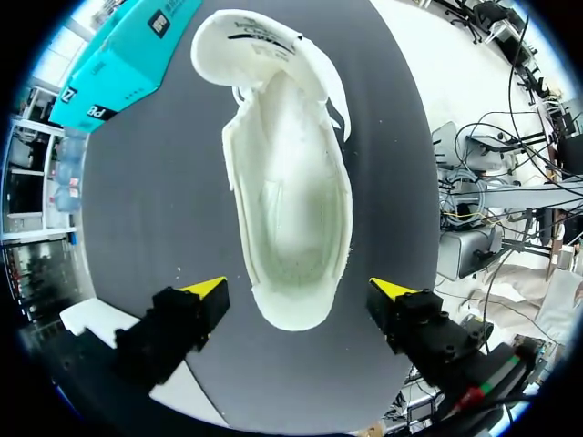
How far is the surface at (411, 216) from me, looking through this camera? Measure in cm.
20.3 cm

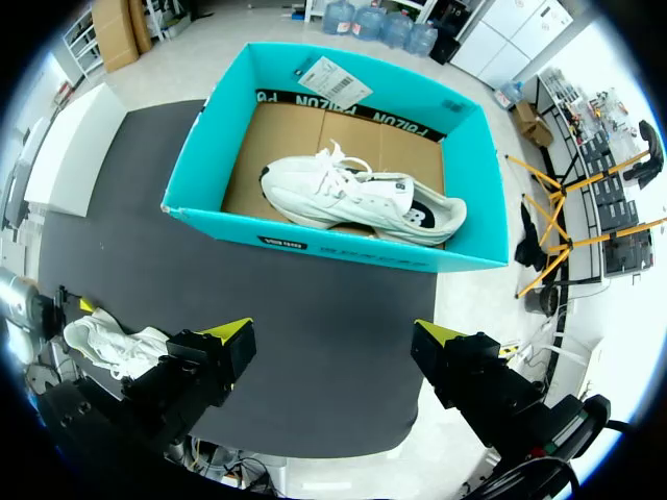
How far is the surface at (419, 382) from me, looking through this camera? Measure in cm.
33.3 cm

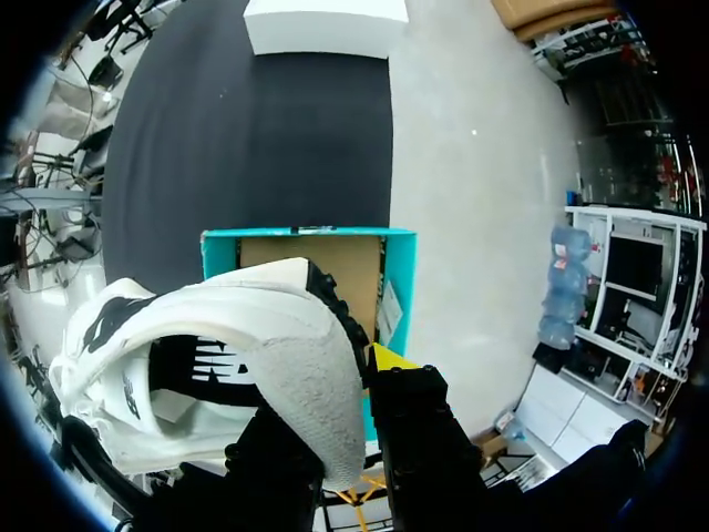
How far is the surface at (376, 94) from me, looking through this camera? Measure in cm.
41.0 cm

